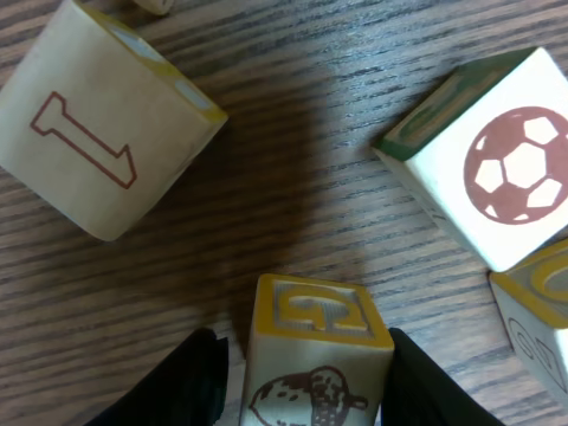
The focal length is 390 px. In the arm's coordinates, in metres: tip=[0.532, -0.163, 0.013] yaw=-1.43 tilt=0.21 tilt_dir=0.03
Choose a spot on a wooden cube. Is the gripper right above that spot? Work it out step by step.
Wooden cube: pixel (321, 343)
Where the gripper would land: (285, 349)
Error right in the image ≈ 0.007 m
Error up in the image ≈ 0.011 m
Image right, in the arm's axes = (cos(yaw), sin(yaw)) = (cos(-1.43), sin(-1.43)) = (0.140, -0.990)
Image up, in the arm's axes = (-sin(yaw), cos(yaw)) = (0.990, 0.140)
Move = error right · image right + error up · image up = 0.007 · (0.140, -0.990) + 0.011 · (0.990, 0.140) = (0.012, -0.005) m
Goal = tip + move = (0.532, -0.163) + (0.012, -0.005) = (0.544, -0.168) m
Length of the move = √(0.012² + (-0.005)²) = 0.013 m
Lined up (within 0.02 m)? 0.013 < 0.02, so yes
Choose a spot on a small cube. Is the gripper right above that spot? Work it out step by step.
Small cube: pixel (97, 124)
Where the gripper would land: (285, 349)
Error right in the image ≈ -0.033 m
Error up in the image ≈ 0.054 m
Image right, in the arm's axes = (cos(yaw), sin(yaw)) = (cos(-1.43), sin(-1.43)) = (0.140, -0.990)
Image up, in the arm's axes = (-sin(yaw), cos(yaw)) = (0.990, 0.140)
Move = error right · image right + error up · image up = -0.033 · (0.140, -0.990) + 0.054 · (0.990, 0.140) = (0.049, 0.040) m
Goal = tip + move = (0.532, -0.163) + (0.049, 0.040) = (0.581, -0.123) m
Length of the move = √(0.049² + 0.040²) = 0.063 m
Lined up (within 0.02 m)? 0.063 ≥ 0.02, so no
